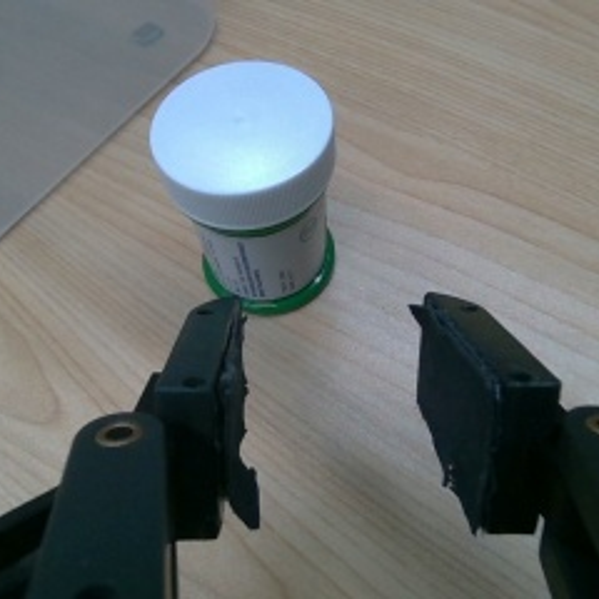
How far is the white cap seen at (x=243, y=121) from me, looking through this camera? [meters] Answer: Roughly 0.117 meters from the viewpoint.
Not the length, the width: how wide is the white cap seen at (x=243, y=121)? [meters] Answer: roughly 0.039 meters
